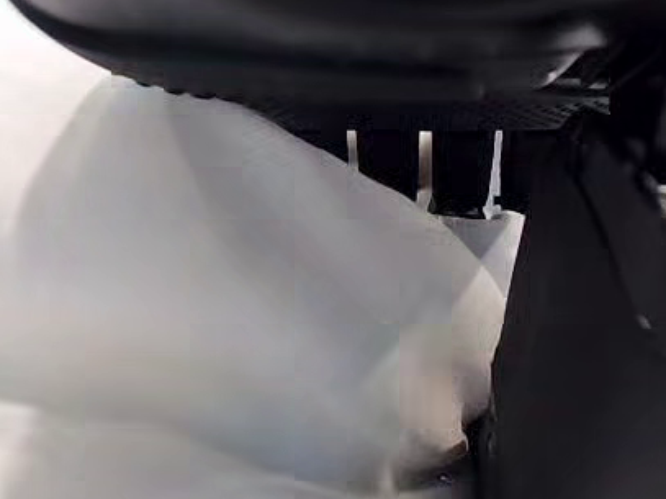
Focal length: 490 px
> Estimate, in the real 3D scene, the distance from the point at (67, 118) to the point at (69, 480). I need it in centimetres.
Looks like 7.5 centimetres.
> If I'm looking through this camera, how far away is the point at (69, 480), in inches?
Approximately 3.5 inches.
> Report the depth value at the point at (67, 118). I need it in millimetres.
Around 119 millimetres.
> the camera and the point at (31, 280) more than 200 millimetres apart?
No
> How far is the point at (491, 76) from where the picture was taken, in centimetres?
The point at (491, 76) sits about 5.8 centimetres away.
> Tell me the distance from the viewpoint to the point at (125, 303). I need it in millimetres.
It's about 96 millimetres away.
